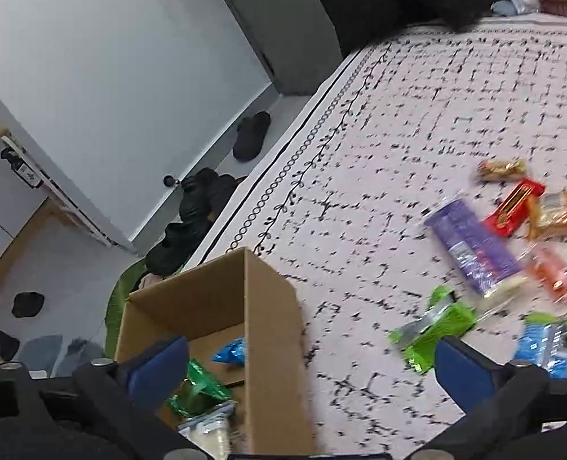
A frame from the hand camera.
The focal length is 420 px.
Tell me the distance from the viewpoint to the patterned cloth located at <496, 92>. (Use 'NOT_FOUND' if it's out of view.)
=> Approx. 45.1 cm
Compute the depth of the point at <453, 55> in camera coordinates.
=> Approx. 53.7 cm
